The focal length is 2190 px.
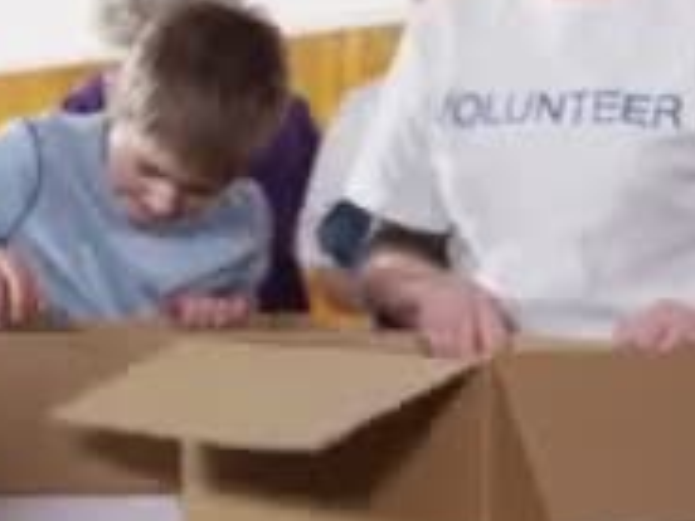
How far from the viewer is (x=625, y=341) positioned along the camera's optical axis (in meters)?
1.50

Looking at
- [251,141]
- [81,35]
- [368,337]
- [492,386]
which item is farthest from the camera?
[81,35]

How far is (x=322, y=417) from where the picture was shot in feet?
4.40

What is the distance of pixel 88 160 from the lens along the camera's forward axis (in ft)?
6.80

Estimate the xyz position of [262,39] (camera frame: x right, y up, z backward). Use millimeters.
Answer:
(-80, 208, -2060)

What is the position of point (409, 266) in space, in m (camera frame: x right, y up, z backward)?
(0.05, 0.00, -1.86)

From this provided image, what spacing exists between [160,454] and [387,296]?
244 mm

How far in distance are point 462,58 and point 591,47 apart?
0.12 meters

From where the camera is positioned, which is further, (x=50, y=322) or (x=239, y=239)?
(x=239, y=239)

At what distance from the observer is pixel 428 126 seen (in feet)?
6.19

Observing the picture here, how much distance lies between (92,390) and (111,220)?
465 millimetres

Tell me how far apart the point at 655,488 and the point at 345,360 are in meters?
0.22

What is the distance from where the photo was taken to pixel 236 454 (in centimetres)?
157

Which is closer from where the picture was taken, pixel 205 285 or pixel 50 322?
pixel 50 322

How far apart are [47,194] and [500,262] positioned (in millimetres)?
468

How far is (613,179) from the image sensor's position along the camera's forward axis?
1.80 metres

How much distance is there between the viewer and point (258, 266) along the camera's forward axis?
2.14m

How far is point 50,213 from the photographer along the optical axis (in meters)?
2.05

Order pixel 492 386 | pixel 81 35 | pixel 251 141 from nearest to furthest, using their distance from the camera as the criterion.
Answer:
pixel 492 386 < pixel 251 141 < pixel 81 35

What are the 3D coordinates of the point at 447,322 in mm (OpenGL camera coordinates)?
(74, -47, -1639)

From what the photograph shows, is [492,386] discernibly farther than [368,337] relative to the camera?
No

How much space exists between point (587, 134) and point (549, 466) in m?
0.53

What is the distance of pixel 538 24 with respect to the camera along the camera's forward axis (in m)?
1.86
